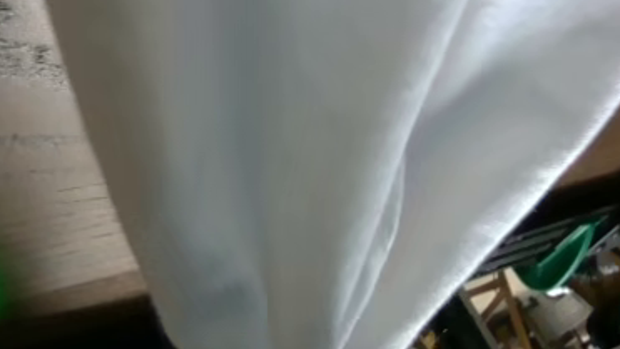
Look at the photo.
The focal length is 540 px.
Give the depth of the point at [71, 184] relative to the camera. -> 167 millimetres
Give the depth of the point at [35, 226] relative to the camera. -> 176 millimetres
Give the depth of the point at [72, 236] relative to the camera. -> 189 millimetres
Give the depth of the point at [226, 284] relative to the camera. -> 112 millimetres
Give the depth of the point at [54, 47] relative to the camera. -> 128 millimetres
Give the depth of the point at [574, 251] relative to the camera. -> 386 millimetres
